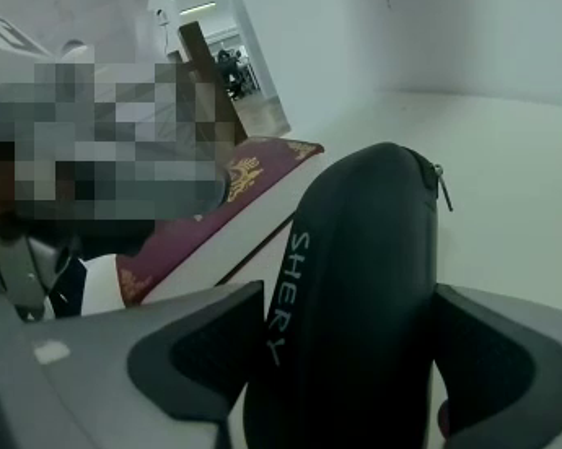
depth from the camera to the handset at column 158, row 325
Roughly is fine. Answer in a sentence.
I can't see the handset here.
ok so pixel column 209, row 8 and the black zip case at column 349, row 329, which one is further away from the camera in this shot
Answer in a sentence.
Pixel column 209, row 8 is the more distant one.
